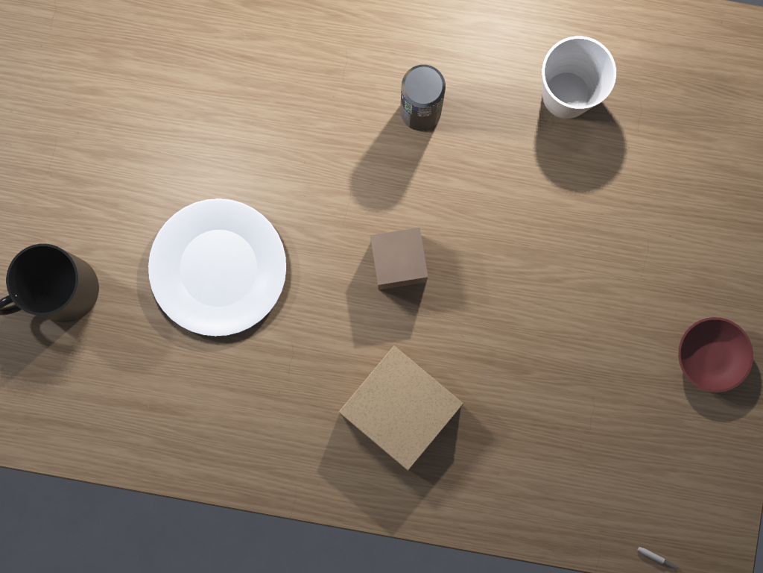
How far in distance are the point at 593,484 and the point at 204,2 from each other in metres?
0.797

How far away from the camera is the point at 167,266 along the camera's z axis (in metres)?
1.669

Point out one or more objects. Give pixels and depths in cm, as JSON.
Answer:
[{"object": "plate", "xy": [217, 267], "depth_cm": 167.5}, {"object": "bowl", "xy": [715, 354], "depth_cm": 166.1}]

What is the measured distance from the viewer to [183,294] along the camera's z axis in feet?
5.475

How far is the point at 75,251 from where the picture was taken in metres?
1.682

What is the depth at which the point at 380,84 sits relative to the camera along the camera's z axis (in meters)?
1.702

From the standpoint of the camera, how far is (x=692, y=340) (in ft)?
5.445

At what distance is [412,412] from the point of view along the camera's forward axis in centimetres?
161.0

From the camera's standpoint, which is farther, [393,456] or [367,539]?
[367,539]

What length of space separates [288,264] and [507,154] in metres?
0.315

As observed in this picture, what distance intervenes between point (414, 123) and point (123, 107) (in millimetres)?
380

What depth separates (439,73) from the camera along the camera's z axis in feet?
5.143

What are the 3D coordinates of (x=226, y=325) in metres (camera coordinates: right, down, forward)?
(-0.196, 0.049, 1.658)

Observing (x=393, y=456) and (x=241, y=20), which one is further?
(x=241, y=20)

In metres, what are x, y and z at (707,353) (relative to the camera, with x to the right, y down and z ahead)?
(0.413, 0.084, 1.661)

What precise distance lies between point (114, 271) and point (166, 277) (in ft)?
0.231

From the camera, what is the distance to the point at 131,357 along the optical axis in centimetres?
166.8
